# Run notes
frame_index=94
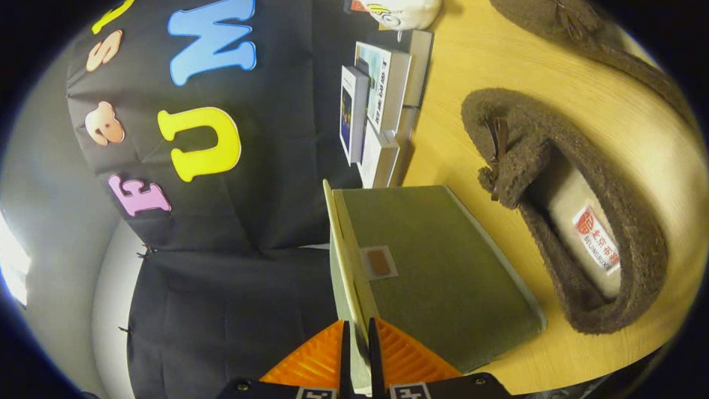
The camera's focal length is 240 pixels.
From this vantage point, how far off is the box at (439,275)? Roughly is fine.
8 inches
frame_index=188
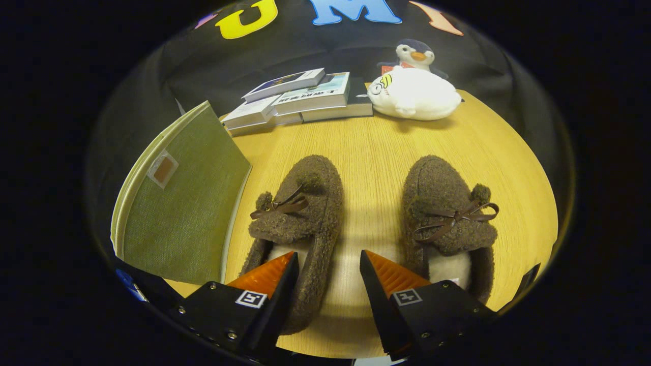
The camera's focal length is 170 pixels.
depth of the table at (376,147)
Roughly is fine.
10 inches
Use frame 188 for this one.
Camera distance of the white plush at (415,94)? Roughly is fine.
9 inches
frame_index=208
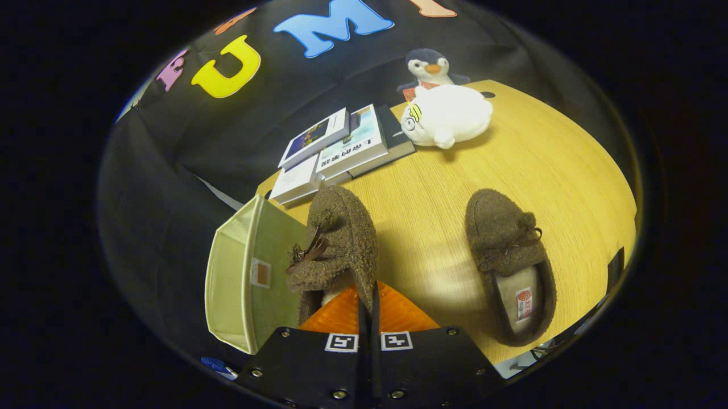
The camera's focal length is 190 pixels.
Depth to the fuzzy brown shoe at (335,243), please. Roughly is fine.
6 inches
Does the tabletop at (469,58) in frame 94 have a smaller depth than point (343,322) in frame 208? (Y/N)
N
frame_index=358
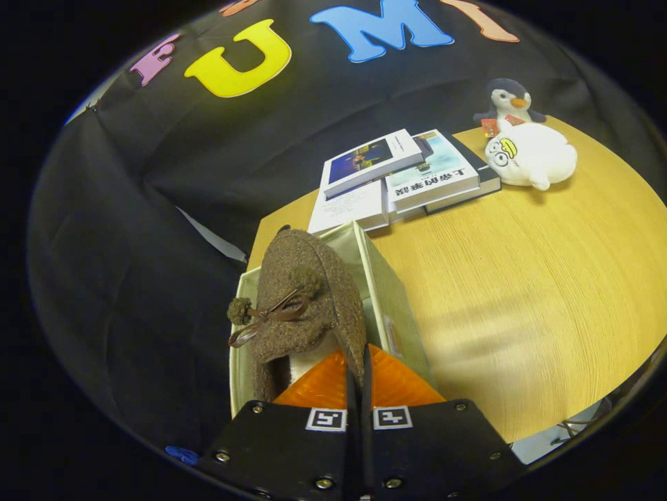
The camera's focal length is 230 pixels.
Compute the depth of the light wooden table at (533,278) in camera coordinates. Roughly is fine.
9 inches
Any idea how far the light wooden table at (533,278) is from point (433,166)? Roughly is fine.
11 inches
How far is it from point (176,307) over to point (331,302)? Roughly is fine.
32 inches
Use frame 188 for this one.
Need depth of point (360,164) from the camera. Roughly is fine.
10 inches
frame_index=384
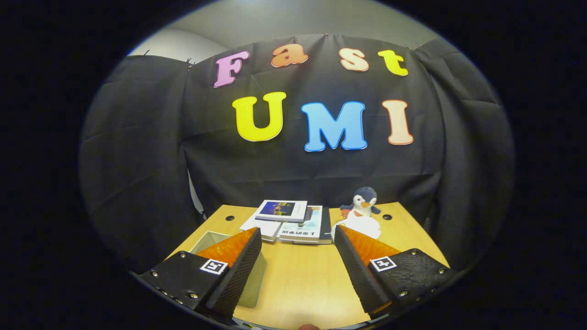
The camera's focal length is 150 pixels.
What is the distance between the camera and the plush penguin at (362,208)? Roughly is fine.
23 inches
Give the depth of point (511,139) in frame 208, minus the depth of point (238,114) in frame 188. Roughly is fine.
-3 inches
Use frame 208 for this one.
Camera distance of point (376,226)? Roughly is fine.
13 inches
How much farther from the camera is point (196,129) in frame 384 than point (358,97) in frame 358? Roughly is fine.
12 inches
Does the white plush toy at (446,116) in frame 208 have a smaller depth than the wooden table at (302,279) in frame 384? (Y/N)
Y
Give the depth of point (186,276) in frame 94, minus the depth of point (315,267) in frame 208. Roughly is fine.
30 inches
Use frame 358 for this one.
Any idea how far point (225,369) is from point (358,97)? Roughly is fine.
46 inches
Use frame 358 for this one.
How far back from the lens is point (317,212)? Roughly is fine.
19 inches
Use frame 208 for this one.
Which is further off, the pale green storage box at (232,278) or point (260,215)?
the pale green storage box at (232,278)
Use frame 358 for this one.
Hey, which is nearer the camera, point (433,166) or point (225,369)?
point (433,166)
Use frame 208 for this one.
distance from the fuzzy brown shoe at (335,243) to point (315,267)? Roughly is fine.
1 inch
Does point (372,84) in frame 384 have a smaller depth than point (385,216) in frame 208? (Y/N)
N
